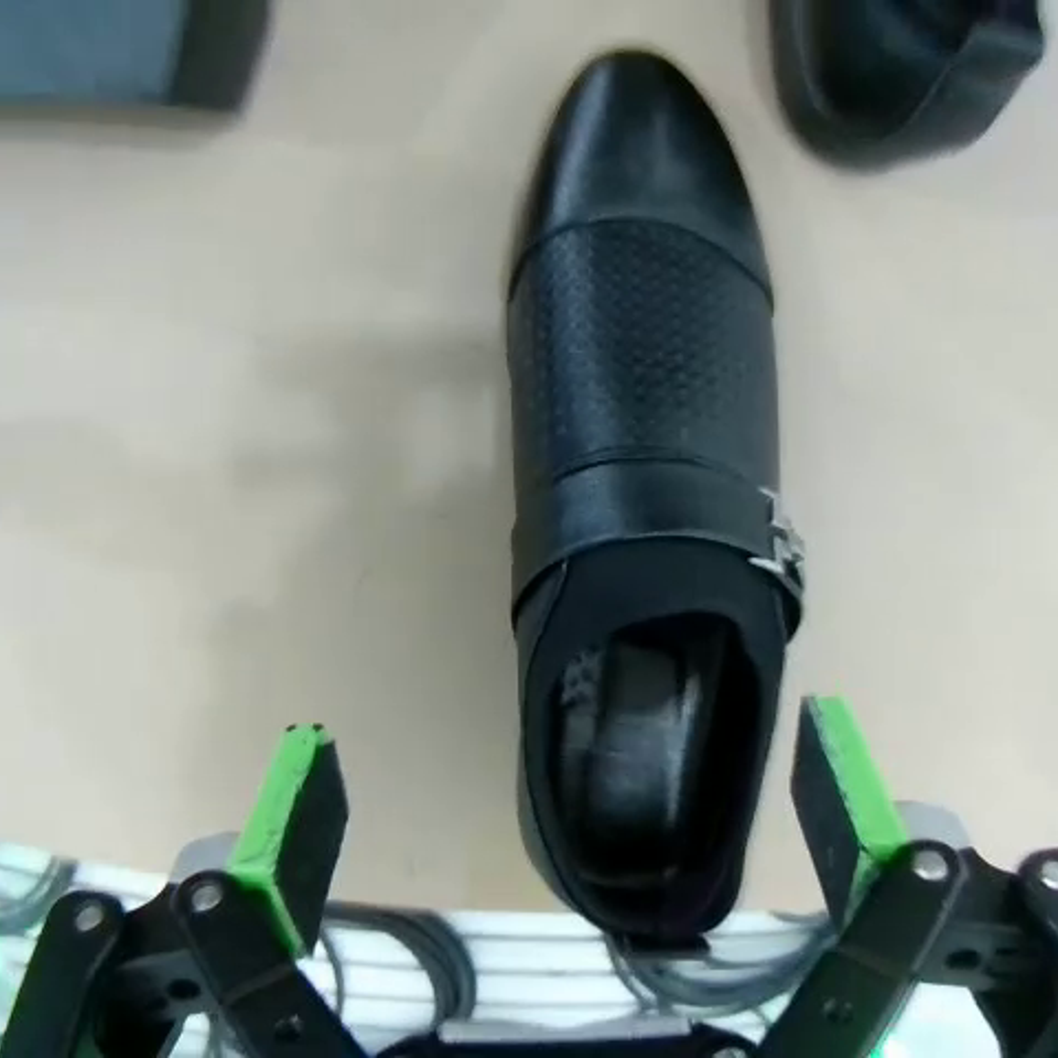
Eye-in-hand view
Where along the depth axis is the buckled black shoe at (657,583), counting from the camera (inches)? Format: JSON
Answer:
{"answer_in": 7}
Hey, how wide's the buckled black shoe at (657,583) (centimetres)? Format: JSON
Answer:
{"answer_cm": 7}
